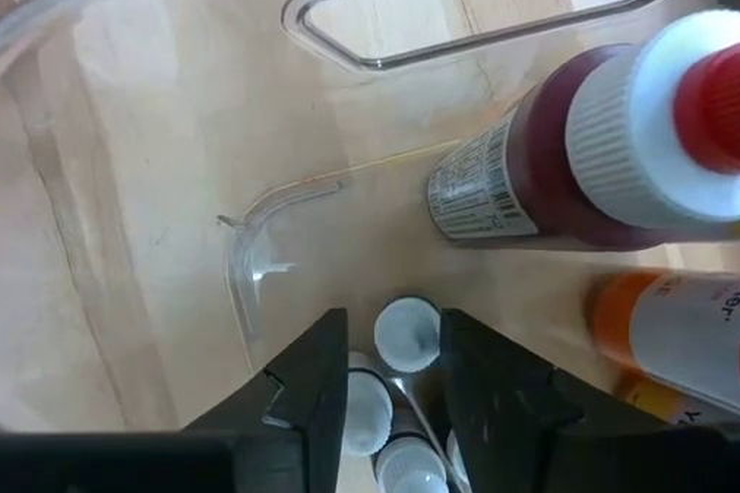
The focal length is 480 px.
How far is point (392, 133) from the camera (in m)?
0.157
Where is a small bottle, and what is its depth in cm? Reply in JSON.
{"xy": [718, 334], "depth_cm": 11.1}
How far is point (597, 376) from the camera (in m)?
0.166
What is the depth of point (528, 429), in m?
0.067
